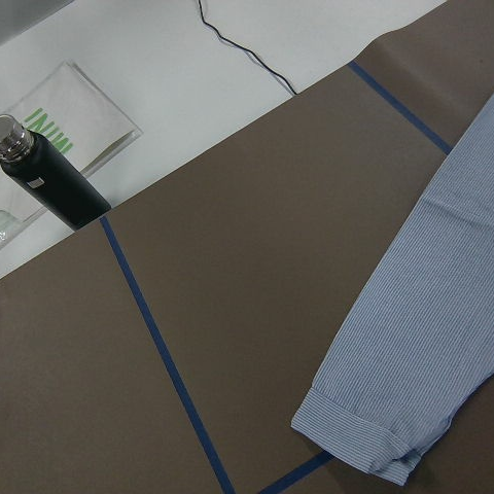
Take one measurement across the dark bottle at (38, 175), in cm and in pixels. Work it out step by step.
Real size ~ 7.1 cm
Edge pixels: (25, 189), (61, 153)
Apparent size = sqrt((61 - 25)**2 + (189 - 153)**2) = 51 px
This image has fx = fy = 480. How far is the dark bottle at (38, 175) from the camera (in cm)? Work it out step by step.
Distance = focal length * real size / apparent size = 480 * 7.1 / 51 = 66.8 cm
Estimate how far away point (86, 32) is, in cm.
102.0
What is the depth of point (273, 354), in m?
0.506
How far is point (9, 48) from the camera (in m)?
1.067
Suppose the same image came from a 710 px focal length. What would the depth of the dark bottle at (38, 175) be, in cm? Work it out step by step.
Distance = focal length * real size / apparent size = 710 * 7.1 / 51 = 98.8 cm
